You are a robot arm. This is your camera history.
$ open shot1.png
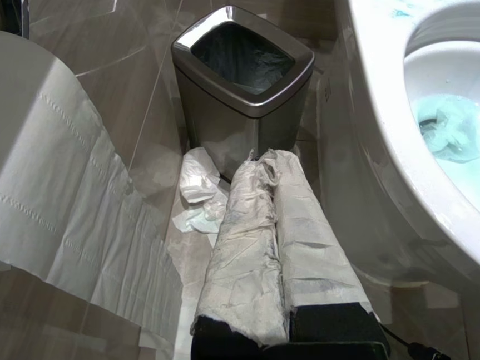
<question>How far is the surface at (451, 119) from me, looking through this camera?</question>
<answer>About 62.1 centimeters from the camera.</answer>
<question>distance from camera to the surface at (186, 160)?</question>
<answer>I'd say 85.2 centimeters.</answer>
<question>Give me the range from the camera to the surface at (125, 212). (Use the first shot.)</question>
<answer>The depth is 29.2 centimeters.</answer>
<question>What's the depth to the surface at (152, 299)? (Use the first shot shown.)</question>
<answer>Estimated at 40.3 centimeters.</answer>
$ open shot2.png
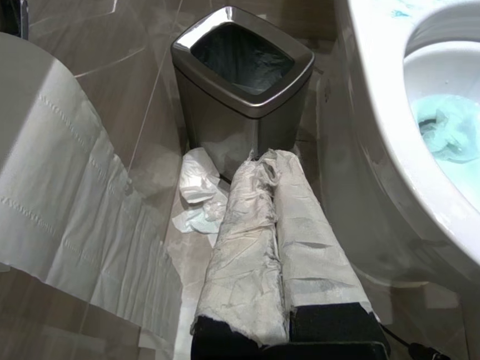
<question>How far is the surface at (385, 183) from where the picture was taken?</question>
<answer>Close to 40.0 centimeters.</answer>
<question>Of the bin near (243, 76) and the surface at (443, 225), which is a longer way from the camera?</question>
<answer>That's the bin near (243, 76).</answer>
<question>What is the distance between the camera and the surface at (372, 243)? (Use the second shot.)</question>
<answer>That's 70.3 centimeters.</answer>
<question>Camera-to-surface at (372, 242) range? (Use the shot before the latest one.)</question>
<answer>Around 70.0 centimeters.</answer>
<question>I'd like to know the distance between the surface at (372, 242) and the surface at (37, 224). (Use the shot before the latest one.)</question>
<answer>Just about 64.3 centimeters.</answer>
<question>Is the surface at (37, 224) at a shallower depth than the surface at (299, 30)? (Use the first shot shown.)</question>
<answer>Yes</answer>
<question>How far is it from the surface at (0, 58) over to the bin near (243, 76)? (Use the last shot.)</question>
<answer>Straight line: 61.0 centimeters.</answer>
